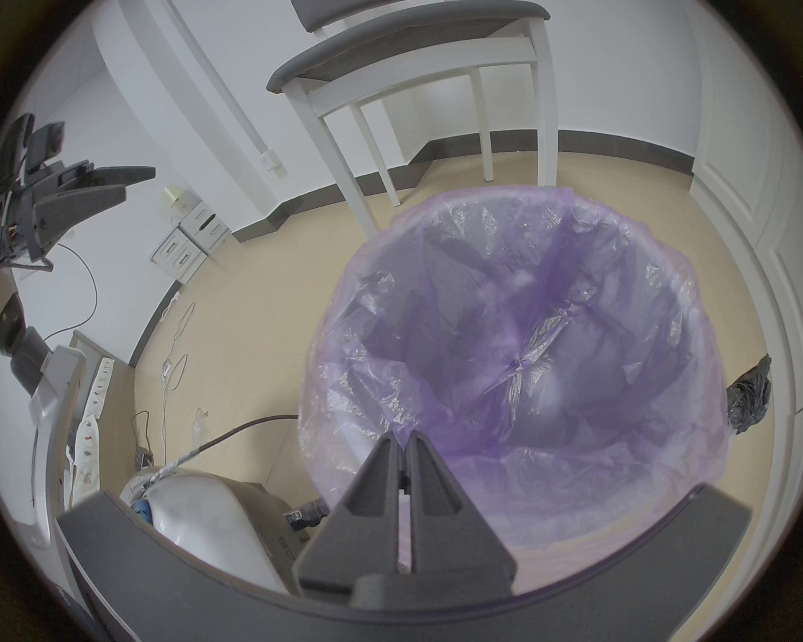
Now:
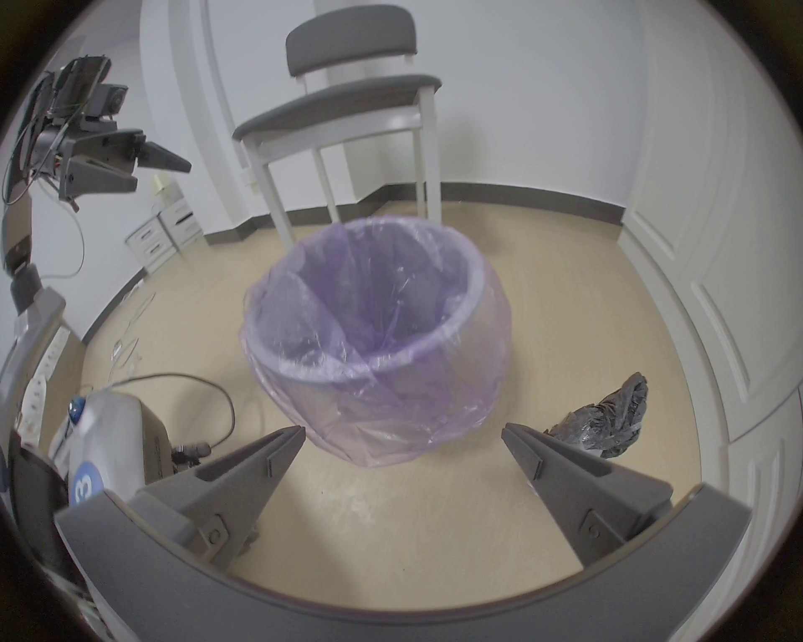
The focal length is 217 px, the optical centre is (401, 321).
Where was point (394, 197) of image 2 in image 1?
[438, 155]
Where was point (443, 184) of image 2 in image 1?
[493, 134]
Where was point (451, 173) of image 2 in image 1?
[502, 120]
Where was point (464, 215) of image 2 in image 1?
[528, 166]
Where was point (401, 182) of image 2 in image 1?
[447, 136]
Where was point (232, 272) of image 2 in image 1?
[275, 266]
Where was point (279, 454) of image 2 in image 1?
on the gripper
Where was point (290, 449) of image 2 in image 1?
on the gripper
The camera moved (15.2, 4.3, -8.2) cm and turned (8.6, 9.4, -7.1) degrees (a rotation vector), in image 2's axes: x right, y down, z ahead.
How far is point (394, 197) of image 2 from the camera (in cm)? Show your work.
Match in image 1: (438, 155)
Lens distortion: too large to triangulate
Depth by eye ≈ 102.2 cm
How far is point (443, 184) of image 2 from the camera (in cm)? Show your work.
Match in image 1: (493, 134)
Lens distortion: too large to triangulate
Depth by eye ≈ 90.2 cm
